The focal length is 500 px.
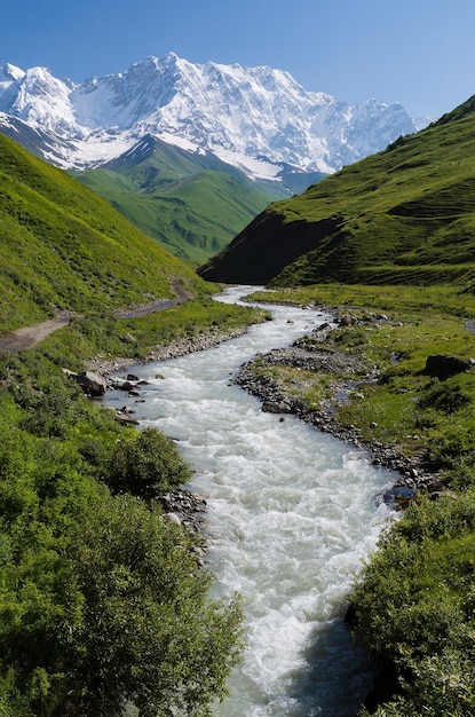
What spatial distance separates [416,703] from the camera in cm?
1128

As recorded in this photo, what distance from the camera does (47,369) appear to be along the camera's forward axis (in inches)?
1672

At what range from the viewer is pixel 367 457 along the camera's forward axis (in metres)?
34.2

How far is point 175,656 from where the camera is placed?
44.0ft

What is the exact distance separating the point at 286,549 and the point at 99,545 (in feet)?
35.6

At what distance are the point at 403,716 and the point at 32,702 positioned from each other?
30.6ft

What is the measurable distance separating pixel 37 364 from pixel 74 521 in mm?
24758

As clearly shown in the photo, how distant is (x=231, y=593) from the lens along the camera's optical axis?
813 inches

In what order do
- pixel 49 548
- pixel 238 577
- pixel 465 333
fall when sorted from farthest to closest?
pixel 465 333 > pixel 238 577 > pixel 49 548

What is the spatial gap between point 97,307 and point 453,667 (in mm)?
71077

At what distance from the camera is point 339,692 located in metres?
16.4

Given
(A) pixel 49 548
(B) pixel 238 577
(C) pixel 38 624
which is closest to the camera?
(C) pixel 38 624

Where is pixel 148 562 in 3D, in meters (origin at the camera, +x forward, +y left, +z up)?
(15.70, 2.83, -6.48)

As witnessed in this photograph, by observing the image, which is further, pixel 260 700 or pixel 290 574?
pixel 290 574

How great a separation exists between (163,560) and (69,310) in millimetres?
59342

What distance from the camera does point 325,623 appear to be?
63.7ft

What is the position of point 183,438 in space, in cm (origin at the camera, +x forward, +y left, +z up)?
(3738, 406, -601)

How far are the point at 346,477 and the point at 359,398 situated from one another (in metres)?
15.6

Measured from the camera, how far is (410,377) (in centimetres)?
4772

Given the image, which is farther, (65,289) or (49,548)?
(65,289)

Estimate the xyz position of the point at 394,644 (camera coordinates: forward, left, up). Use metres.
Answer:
(14.74, -4.67, -8.50)

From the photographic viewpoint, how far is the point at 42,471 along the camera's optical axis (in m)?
21.8

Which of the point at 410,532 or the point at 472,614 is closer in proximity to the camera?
the point at 472,614
